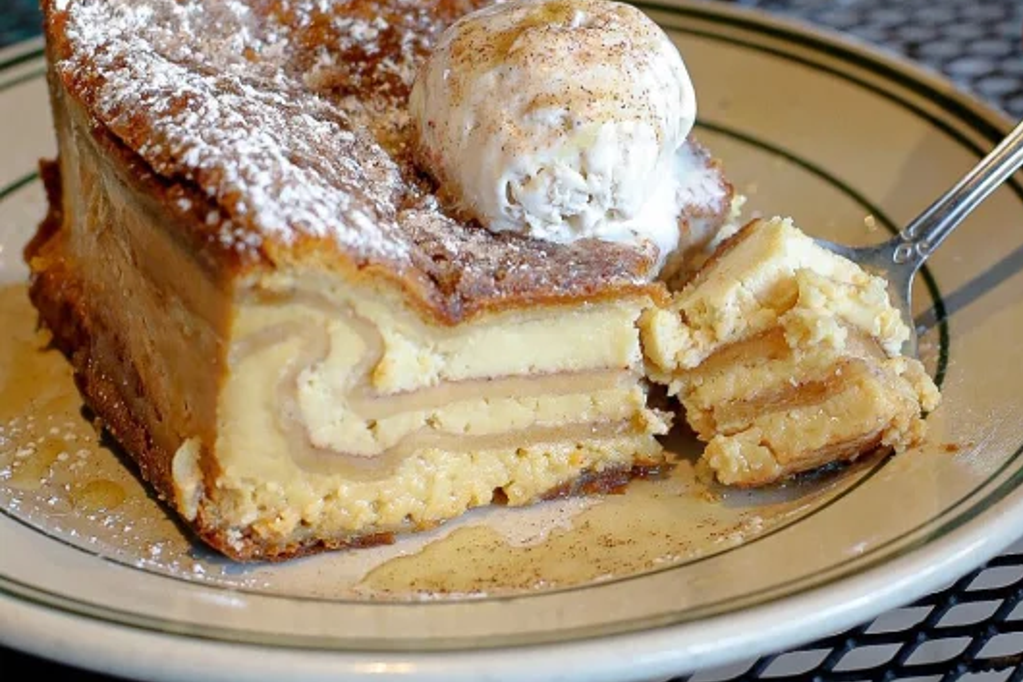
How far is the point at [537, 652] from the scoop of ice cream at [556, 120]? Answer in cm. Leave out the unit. 10.2
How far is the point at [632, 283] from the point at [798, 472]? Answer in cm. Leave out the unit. 4.3
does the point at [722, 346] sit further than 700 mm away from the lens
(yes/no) no
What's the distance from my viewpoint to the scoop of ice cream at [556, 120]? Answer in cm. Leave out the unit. 43.9
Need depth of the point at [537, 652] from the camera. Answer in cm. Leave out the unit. 37.5
